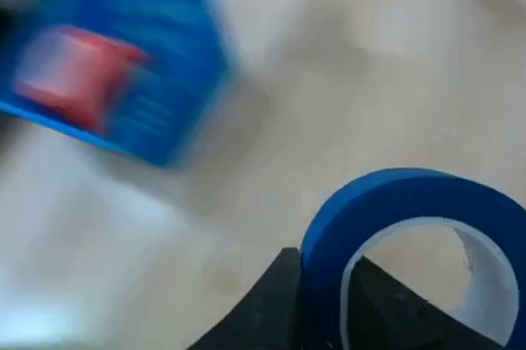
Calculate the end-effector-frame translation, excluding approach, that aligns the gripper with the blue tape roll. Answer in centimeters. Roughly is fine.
2 centimetres right, 2 centimetres up
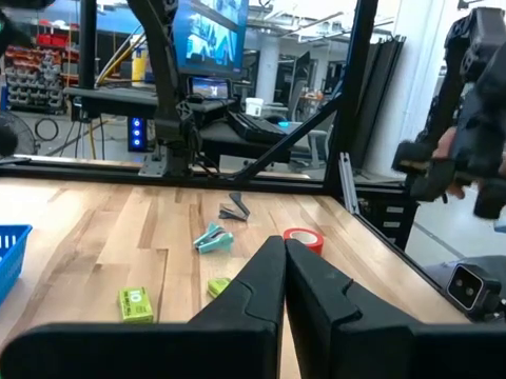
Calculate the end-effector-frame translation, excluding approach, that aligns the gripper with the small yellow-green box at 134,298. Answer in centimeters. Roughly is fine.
14 centimetres left, 17 centimetres down
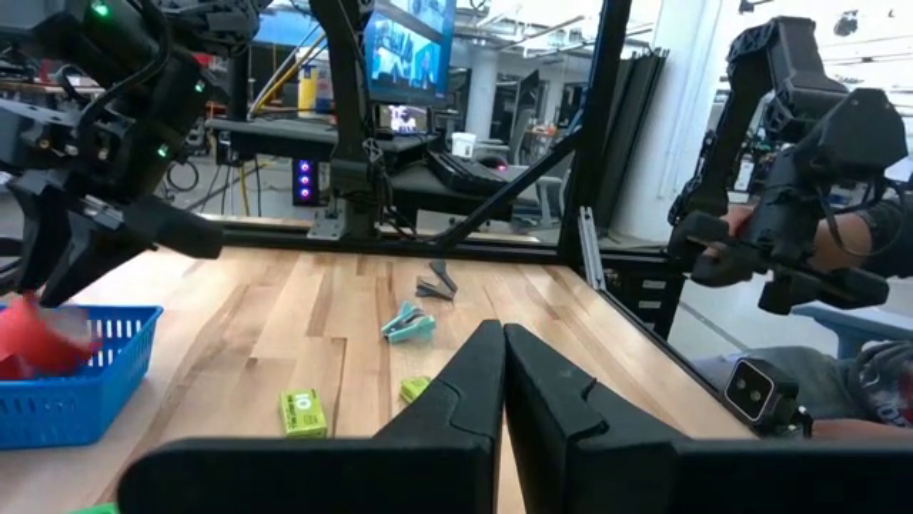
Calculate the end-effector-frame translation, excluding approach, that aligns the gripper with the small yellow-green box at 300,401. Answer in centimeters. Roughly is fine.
14 centimetres left, 17 centimetres down
